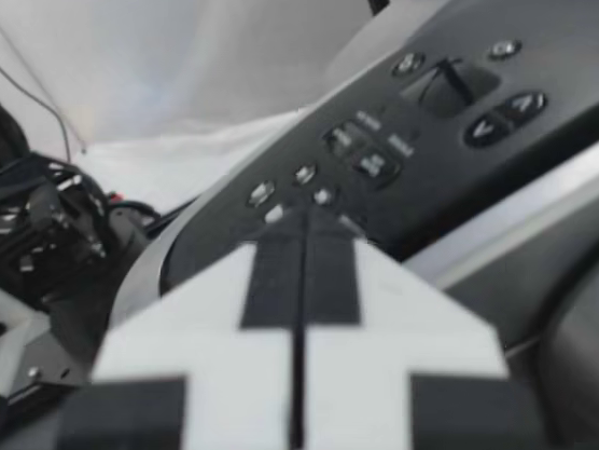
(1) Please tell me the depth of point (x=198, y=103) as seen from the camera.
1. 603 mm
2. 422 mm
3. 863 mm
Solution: 3.
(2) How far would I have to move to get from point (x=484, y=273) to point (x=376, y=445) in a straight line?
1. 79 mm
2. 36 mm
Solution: 1.
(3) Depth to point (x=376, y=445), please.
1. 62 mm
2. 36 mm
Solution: 1.
